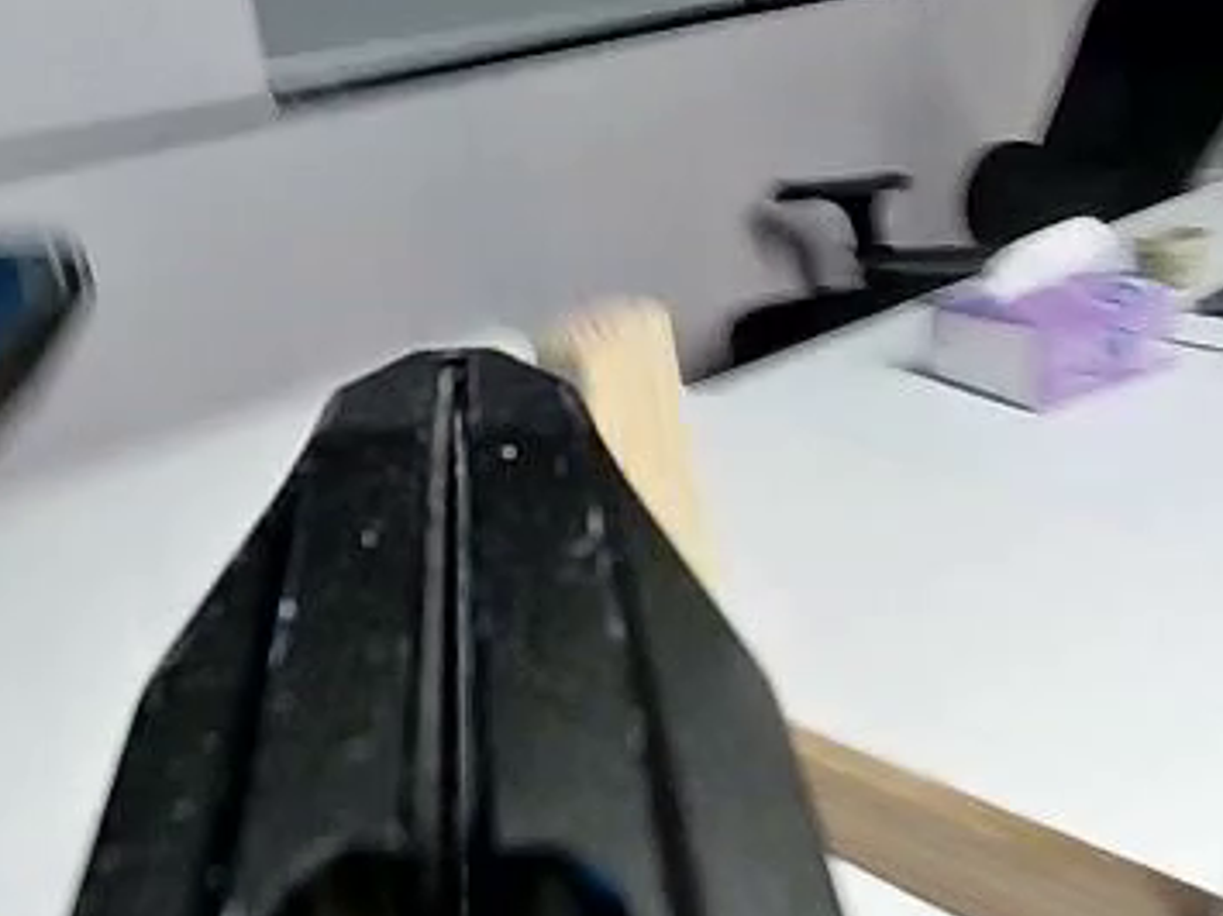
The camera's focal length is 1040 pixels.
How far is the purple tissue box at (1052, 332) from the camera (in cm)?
65.8
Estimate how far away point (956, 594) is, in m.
0.501
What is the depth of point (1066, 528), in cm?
53.8
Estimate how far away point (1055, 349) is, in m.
0.654
